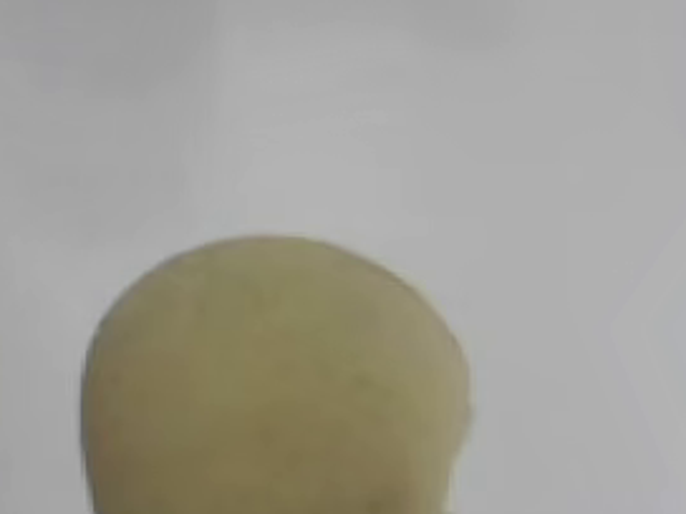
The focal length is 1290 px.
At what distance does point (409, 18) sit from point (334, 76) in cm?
1.6

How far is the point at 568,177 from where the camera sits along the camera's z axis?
0.221 meters

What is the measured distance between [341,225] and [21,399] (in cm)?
7.2

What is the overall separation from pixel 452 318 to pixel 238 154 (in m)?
0.048

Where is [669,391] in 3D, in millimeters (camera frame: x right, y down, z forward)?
(57, 24, 233)

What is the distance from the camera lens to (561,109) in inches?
8.55

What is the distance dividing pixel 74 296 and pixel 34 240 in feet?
0.042

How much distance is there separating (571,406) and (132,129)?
92 millimetres

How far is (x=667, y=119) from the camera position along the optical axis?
21.6 cm

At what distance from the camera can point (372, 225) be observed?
227mm

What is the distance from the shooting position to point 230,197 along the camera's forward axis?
22.7 cm

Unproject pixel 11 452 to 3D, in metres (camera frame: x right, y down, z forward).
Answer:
(-0.065, 0.039, 0.249)

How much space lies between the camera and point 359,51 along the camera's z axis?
21.7cm

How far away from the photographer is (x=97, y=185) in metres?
0.229

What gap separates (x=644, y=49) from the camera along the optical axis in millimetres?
213

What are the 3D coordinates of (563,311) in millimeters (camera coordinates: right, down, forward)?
(38, 10, 229)

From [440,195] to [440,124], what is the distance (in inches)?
0.49

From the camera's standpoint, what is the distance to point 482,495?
0.792 feet
